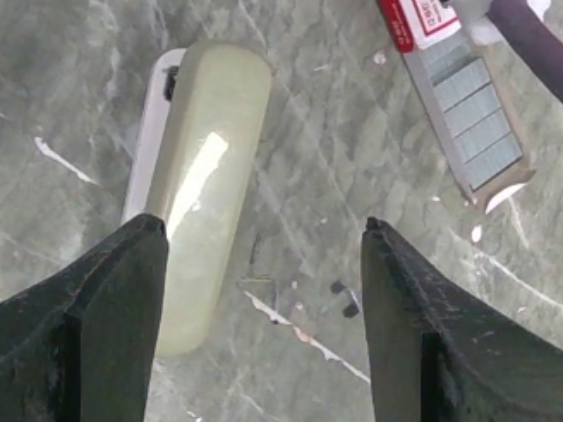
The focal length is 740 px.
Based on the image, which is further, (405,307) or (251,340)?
(251,340)

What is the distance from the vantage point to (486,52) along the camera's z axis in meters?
0.345

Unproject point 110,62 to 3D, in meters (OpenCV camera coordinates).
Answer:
(-0.063, -0.055, 0.270)

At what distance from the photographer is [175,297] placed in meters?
0.241

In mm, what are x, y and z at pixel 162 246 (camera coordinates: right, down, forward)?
(-24, 7, 148)

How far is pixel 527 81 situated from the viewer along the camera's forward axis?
1.175ft

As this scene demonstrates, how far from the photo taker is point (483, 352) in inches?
3.25

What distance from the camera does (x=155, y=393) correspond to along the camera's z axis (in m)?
0.284

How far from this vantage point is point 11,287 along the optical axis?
0.259 m

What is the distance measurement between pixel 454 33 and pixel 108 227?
17.6cm

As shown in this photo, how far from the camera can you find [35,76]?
25.8 centimetres

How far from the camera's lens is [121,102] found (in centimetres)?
27.2

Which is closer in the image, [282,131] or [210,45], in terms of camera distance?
[210,45]

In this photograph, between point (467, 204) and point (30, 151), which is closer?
point (30, 151)

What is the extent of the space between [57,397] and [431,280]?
5.3cm

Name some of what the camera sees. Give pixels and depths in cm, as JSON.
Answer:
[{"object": "cream bar", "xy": [210, 180], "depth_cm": 23.7}]

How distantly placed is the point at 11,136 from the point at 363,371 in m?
0.173

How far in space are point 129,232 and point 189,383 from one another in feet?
0.558
